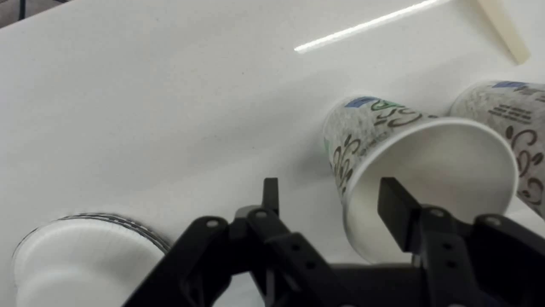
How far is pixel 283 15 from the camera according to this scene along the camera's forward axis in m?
0.220

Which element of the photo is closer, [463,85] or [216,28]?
[216,28]

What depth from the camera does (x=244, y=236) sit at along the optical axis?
0.387ft

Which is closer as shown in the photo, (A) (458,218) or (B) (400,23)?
(A) (458,218)

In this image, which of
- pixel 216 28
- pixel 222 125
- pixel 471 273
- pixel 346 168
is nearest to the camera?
pixel 471 273

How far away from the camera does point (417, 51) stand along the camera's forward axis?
238mm

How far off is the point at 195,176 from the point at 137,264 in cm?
9.2

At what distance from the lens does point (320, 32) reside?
227 mm

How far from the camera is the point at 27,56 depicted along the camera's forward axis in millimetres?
219

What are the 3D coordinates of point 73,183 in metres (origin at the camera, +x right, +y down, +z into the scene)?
(-0.167, 0.024, 0.260)

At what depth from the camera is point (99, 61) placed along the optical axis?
0.734 ft

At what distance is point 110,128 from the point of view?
0.244 meters

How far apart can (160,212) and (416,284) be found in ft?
0.777

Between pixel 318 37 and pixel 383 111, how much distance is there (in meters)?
0.082

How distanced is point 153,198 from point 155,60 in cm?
11.6

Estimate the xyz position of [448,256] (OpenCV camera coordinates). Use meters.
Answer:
(0.051, 0.029, 0.091)

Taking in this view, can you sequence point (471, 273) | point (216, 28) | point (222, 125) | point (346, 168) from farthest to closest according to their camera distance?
point (222, 125) → point (216, 28) → point (346, 168) → point (471, 273)

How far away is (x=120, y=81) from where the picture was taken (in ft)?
0.755

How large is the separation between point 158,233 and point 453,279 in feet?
0.852

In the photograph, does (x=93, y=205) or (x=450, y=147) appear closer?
(x=450, y=147)

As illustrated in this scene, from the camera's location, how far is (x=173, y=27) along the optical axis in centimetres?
21.8

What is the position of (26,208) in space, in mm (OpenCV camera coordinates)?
(-210, 46, 266)

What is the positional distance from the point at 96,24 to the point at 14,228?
0.194m
